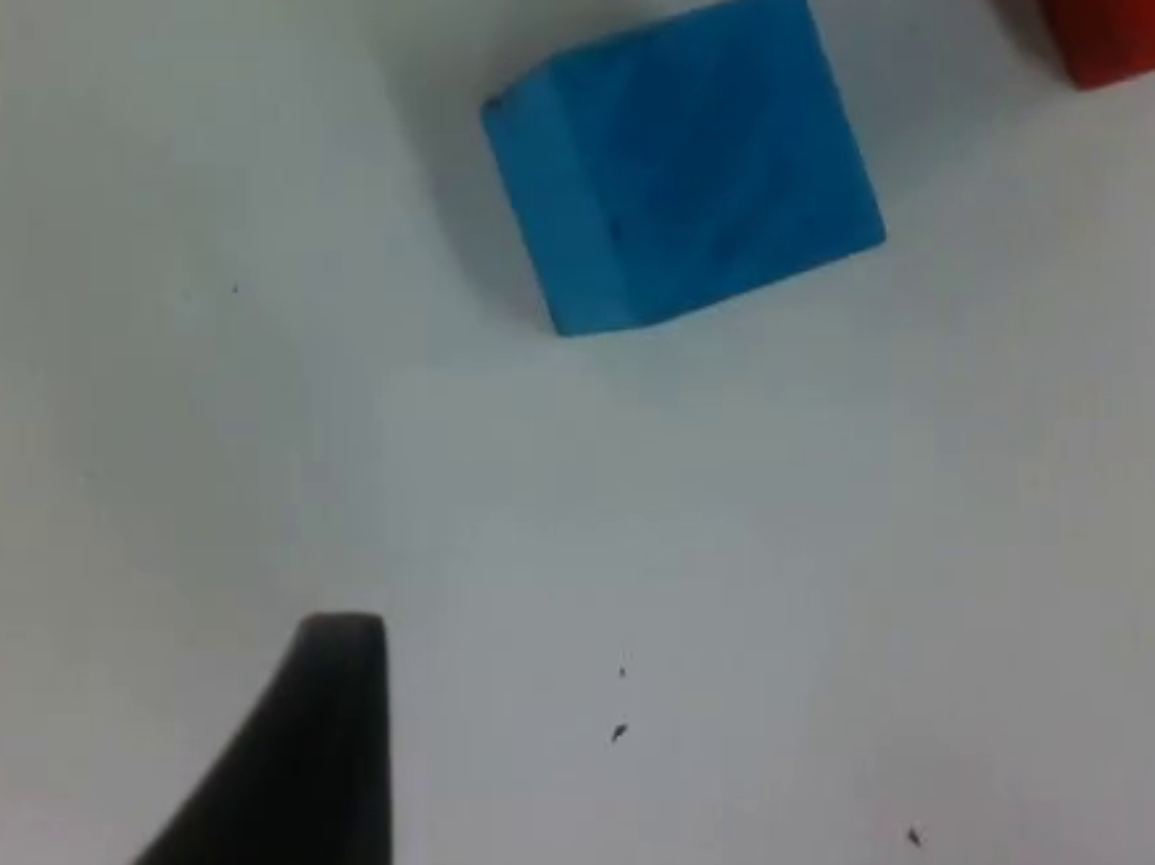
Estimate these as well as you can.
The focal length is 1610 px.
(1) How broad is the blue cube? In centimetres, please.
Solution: 6.4
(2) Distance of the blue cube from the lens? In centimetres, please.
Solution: 27.4
